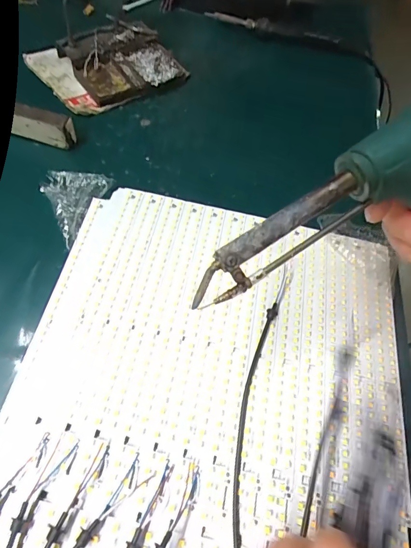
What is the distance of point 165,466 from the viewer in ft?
0.726

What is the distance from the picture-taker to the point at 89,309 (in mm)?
267

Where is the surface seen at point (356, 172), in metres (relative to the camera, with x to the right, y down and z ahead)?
(0.079, -0.053, 0.198)

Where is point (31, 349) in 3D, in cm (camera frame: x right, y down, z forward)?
(-12.6, 5.4, 27.3)

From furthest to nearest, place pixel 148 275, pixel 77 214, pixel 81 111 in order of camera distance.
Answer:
pixel 81 111
pixel 77 214
pixel 148 275

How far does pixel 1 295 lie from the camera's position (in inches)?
11.39

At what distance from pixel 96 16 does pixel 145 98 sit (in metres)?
0.188

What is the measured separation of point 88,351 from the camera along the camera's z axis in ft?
0.827

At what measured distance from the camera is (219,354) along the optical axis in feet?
0.855

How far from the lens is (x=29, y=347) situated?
0.276m

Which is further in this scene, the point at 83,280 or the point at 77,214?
the point at 77,214

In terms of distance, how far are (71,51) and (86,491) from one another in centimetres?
42.8

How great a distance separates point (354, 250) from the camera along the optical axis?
1.051 ft

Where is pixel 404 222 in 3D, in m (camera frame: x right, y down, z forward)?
(0.119, -0.031, 0.227)

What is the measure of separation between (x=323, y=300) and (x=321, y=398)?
0.077 m

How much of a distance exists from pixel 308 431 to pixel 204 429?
0.067 meters

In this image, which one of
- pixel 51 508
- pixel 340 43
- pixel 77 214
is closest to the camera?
pixel 51 508

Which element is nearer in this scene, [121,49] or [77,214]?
[77,214]

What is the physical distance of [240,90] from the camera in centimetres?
43.3

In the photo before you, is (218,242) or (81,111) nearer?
(218,242)

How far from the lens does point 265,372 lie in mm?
257

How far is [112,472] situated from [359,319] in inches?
7.94

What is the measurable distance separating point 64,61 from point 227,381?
0.406m
